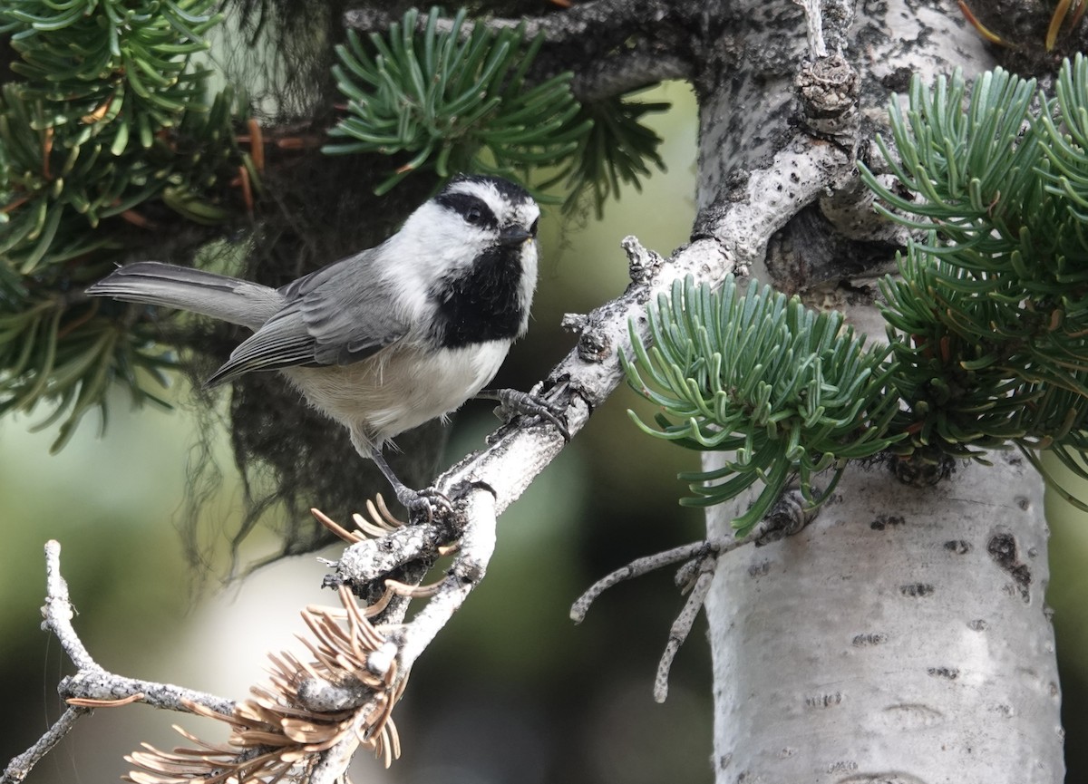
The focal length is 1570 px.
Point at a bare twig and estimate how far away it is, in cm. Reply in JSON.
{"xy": [696, 573], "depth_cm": 34.4}
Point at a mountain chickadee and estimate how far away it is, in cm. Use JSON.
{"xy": [381, 315], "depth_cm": 45.0}
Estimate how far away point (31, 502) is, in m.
0.460
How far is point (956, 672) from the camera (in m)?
0.333
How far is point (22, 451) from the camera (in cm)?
47.2
